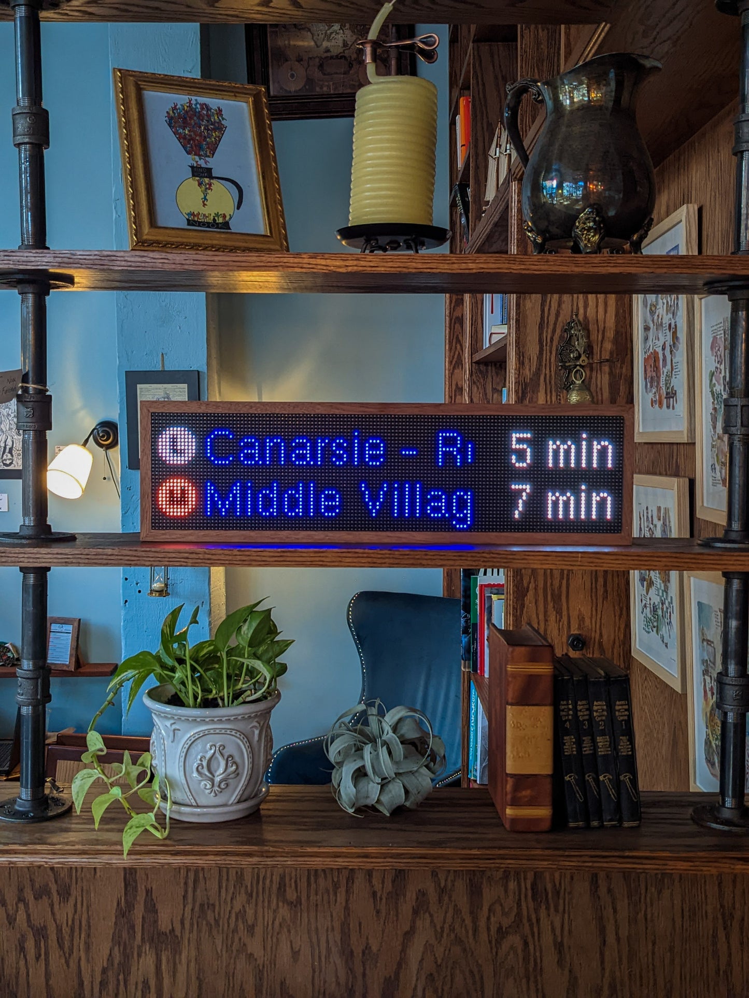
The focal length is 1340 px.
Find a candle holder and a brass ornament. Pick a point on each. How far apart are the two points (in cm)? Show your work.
Candle holder: at (393, 236), depth ≈ 152.9 cm
Brass ornament: at (574, 362), depth ≈ 191.4 cm
Gap in the image plane ≈ 28.6 cm
Depth gap = 191.4 - 152.9 = 38.5 cm
Straight-line distance = sqrt(gap in the image plane^2 + depth gap^2) = sqrt(28.6^2 + 38.5^2) = 48.0 cm
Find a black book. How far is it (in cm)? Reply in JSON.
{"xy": [623, 740], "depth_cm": 149.3}
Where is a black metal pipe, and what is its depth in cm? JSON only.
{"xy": [34, 688], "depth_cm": 150.0}
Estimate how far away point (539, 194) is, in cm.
146.8
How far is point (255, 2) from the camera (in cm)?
152.5
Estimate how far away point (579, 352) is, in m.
1.917
